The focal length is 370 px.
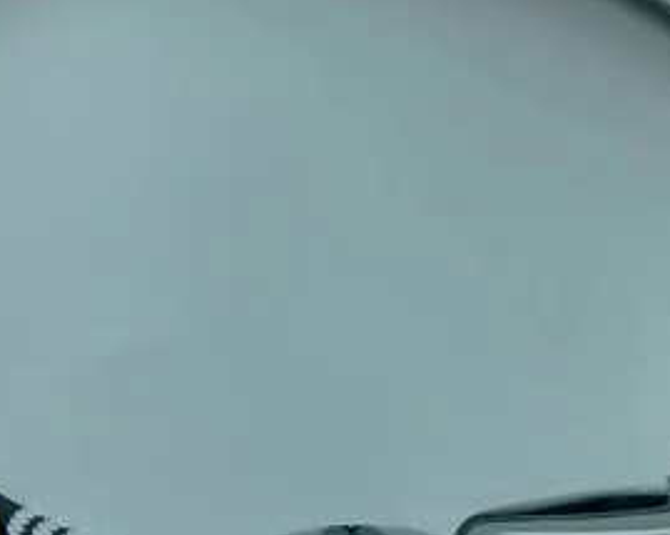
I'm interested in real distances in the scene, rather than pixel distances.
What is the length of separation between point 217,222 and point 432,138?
51.4 centimetres

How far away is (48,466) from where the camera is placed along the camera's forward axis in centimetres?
63.1

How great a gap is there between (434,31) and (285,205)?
0.66m

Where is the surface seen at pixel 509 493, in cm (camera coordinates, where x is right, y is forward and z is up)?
(36.2, 63.2, -45.9)

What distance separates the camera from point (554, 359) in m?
0.72

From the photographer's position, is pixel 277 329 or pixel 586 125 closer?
pixel 277 329

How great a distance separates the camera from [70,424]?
0.66 m

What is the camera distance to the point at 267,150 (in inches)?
33.35

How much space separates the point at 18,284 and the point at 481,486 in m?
1.13

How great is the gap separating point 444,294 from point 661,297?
60.2 centimetres

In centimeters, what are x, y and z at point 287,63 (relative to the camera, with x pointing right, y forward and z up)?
(-12.1, 92.6, 51.3)

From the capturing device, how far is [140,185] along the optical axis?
0.82 m

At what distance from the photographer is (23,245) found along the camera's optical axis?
78.5 centimetres

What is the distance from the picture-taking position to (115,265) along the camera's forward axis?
2.516ft

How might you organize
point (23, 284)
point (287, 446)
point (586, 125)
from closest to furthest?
point (287, 446) → point (23, 284) → point (586, 125)

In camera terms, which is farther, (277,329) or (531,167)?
(531,167)

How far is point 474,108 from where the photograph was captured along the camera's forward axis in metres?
0.90

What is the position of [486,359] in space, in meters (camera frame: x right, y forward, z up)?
(0.313, 0.717, -0.183)

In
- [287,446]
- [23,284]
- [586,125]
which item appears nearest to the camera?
[287,446]

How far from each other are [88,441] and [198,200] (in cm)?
55.8

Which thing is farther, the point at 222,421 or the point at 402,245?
the point at 402,245

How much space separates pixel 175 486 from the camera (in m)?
0.63

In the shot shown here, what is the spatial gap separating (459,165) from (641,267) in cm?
53.1
